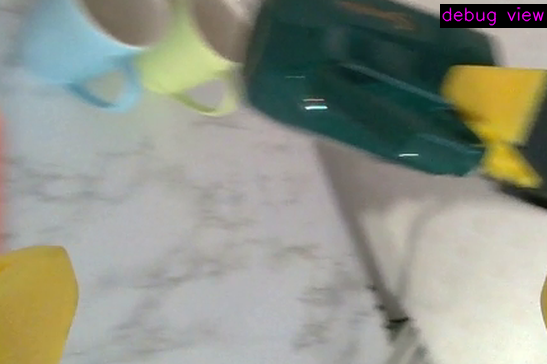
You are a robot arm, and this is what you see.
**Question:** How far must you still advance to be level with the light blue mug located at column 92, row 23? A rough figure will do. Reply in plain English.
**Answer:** The remaining forward travel before the fingers are even with the light blue mug located at column 92, row 23 is 0.25 meters.

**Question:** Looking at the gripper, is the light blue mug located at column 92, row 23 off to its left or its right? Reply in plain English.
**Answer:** Compared with the jaws, the light blue mug located at column 92, row 23 is off to the left.

